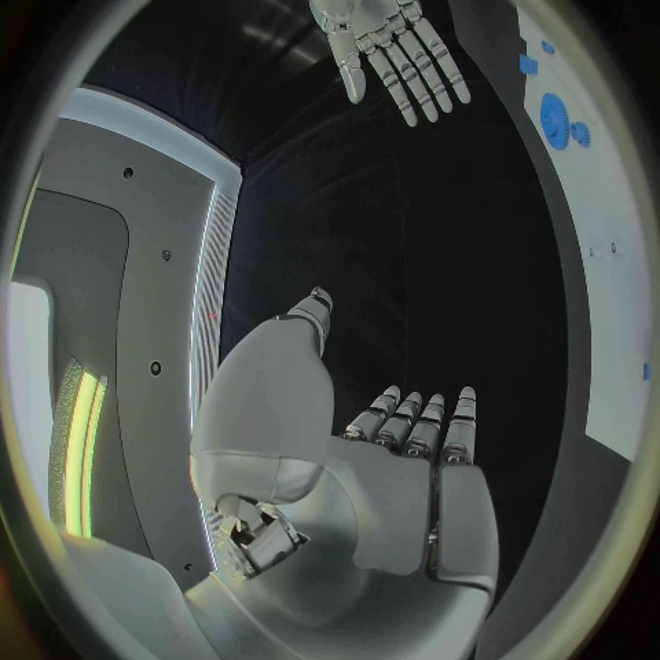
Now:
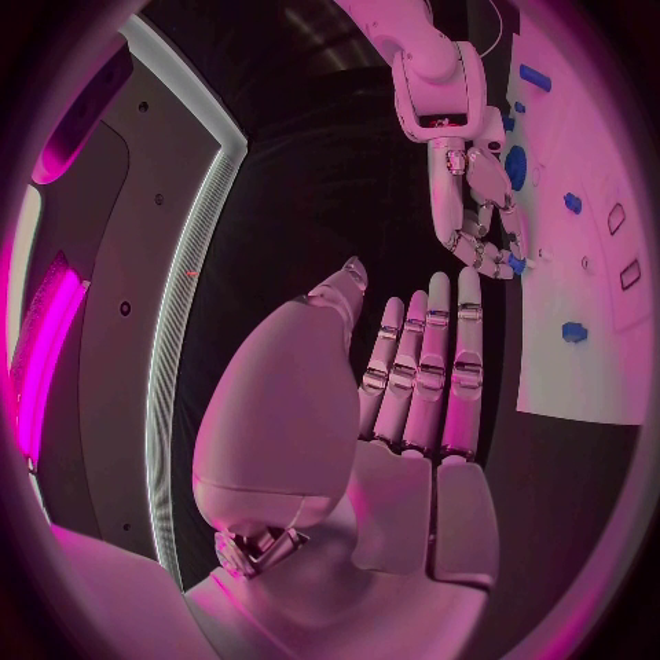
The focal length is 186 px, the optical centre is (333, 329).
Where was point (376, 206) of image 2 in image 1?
[386, 194]
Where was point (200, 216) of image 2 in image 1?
[210, 257]
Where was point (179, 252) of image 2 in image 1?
[197, 298]
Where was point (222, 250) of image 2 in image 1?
[238, 285]
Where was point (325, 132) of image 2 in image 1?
[314, 132]
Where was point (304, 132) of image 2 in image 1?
[293, 139]
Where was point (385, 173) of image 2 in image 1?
[388, 154]
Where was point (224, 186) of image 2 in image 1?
[227, 219]
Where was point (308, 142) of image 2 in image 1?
[300, 148]
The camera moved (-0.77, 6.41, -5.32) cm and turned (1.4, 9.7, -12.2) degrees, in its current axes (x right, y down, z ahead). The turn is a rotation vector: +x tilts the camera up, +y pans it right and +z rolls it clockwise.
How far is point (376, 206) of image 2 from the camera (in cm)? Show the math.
Same point in image 1: (386, 194)
Lens distortion: too large to triangulate
Estimated depth ≈ 76.7 cm
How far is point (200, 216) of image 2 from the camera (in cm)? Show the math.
Same point in image 1: (210, 257)
Lens distortion: too large to triangulate
Estimated depth ≈ 109.9 cm
